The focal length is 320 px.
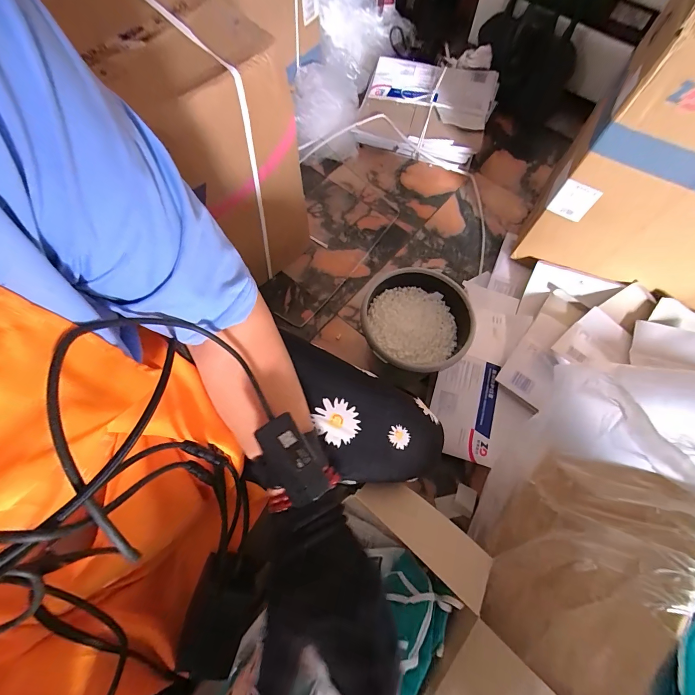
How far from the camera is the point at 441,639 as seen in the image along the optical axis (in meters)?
0.373

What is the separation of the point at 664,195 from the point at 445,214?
55.8cm

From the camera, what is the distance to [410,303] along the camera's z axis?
75.9cm

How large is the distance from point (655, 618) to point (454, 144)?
4.009 ft

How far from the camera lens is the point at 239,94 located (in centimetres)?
55.8

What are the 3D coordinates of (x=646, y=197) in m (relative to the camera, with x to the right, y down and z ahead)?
(0.681, -0.341, 0.735)

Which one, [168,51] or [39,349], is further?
[168,51]

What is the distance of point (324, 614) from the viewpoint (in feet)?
0.778

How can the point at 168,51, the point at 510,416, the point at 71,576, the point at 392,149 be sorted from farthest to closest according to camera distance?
the point at 392,149
the point at 510,416
the point at 168,51
the point at 71,576

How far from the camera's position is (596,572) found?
1.096ft

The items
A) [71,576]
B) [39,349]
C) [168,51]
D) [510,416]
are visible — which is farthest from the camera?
[510,416]

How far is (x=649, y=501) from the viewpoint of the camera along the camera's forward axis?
348mm

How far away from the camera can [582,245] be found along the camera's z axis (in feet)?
3.040

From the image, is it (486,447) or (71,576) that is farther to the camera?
(486,447)

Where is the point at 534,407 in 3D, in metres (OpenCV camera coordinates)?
(0.442, 0.141, 0.765)

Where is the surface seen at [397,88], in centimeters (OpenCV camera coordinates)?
(18.0, -93.1, 116.4)

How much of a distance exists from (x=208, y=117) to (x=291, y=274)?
1.567ft

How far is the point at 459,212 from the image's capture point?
1.121 metres

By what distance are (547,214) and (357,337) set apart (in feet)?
2.077

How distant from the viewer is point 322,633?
0.231 metres

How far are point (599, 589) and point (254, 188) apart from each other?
0.821 m

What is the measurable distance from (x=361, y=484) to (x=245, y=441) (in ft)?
0.553

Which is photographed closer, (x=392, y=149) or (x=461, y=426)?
(x=461, y=426)
